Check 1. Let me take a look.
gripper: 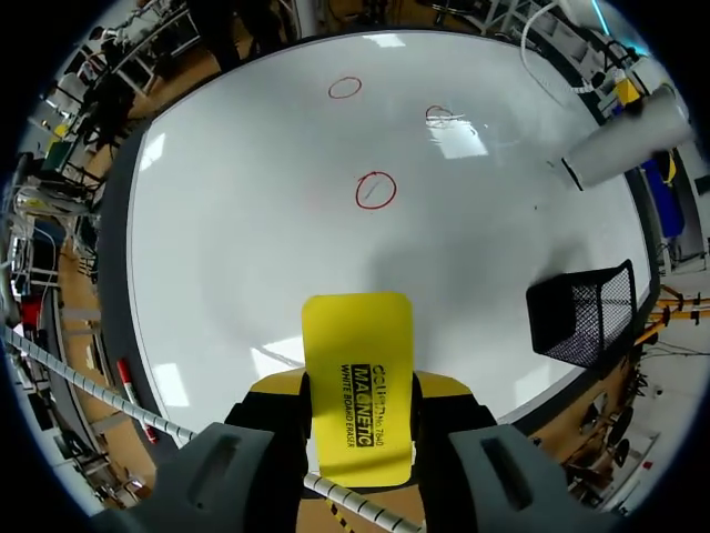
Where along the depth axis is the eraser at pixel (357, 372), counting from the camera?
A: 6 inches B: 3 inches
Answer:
B
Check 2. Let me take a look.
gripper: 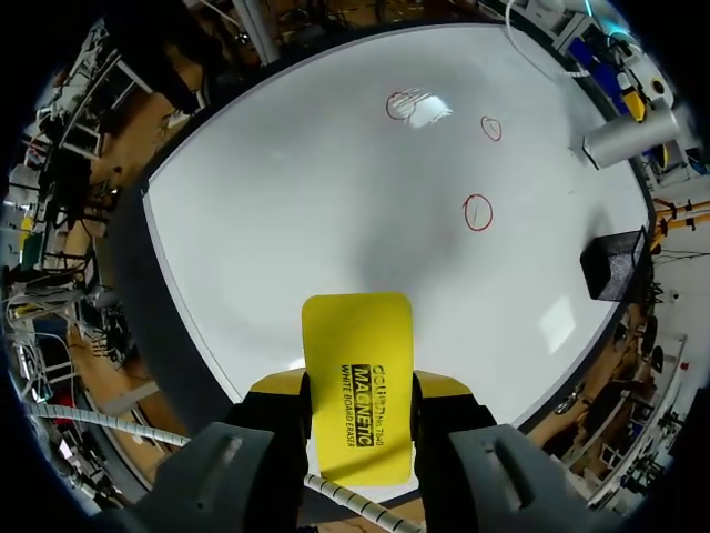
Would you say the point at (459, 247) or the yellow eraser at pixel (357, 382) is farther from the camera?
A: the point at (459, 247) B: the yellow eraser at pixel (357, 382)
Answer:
A
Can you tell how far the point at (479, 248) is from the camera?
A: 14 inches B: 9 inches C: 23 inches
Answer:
B
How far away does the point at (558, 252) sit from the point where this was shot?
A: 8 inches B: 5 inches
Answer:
A
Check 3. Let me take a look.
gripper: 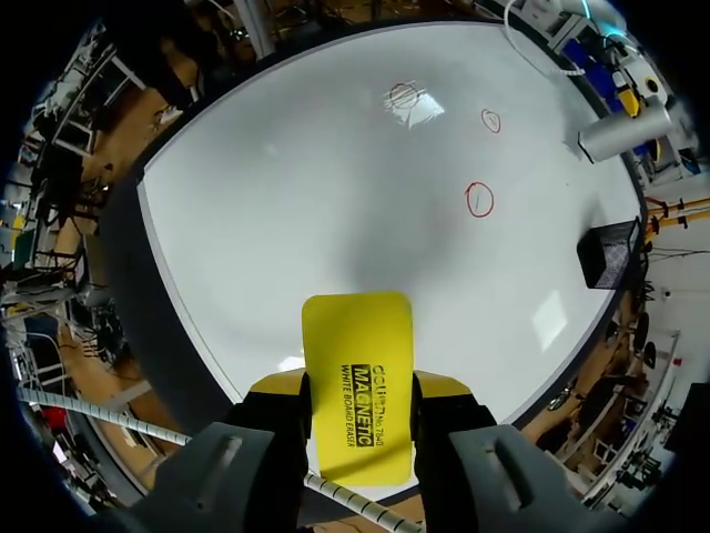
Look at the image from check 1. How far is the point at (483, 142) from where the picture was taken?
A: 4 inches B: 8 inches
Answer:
B
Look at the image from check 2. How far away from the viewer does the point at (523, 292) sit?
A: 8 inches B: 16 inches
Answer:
A
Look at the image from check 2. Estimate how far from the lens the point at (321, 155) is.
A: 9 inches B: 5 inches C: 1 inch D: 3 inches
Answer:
A
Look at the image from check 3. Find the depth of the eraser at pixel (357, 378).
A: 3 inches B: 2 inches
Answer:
A
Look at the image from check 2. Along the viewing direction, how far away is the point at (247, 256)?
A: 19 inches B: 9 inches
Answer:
B
